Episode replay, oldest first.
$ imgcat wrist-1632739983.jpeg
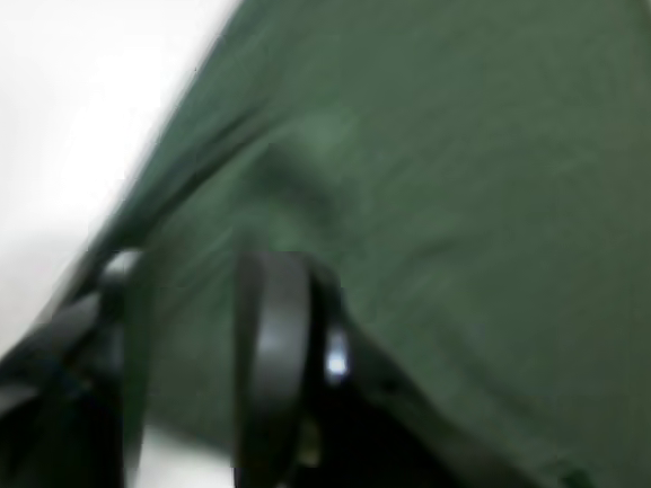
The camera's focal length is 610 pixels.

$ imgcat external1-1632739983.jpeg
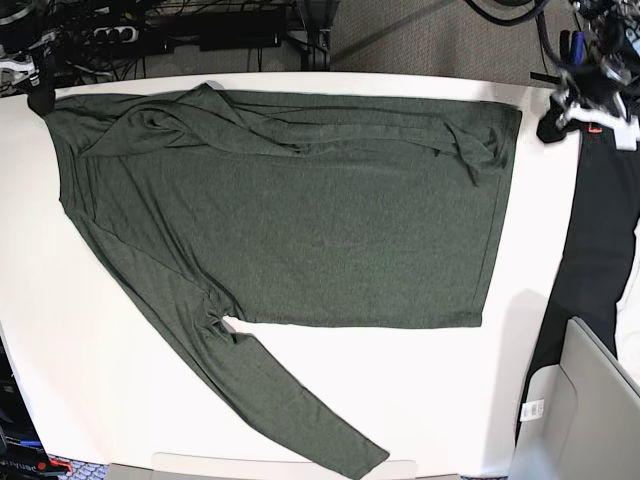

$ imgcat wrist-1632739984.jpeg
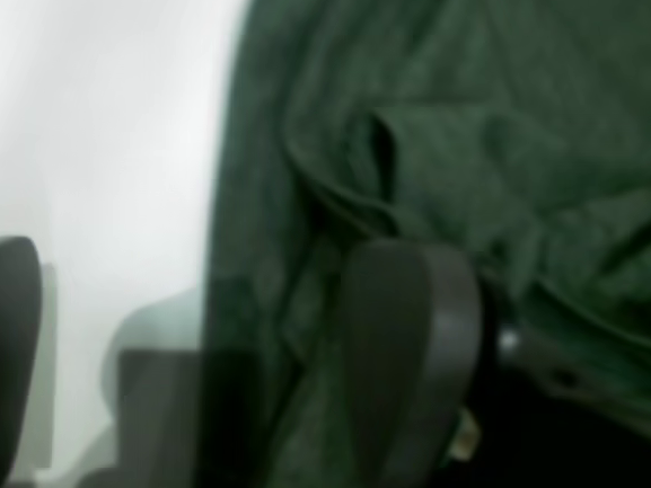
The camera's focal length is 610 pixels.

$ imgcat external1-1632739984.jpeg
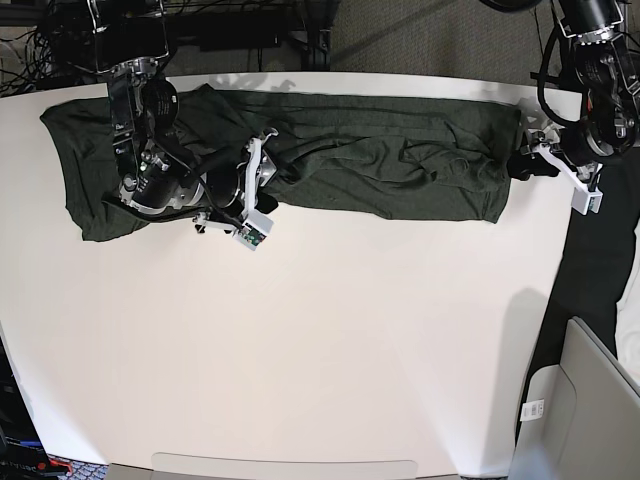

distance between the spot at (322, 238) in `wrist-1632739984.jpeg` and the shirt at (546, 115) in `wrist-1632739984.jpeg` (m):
0.072
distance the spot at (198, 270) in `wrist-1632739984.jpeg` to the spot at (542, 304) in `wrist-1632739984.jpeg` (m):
0.087
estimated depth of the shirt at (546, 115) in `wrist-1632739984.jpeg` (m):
0.180
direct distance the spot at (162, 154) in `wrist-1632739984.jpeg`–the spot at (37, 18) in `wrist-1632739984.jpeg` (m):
0.038
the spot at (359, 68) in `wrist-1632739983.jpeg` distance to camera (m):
0.260
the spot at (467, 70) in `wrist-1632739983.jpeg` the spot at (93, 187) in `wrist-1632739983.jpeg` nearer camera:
spot at (93, 187) in `wrist-1632739983.jpeg`
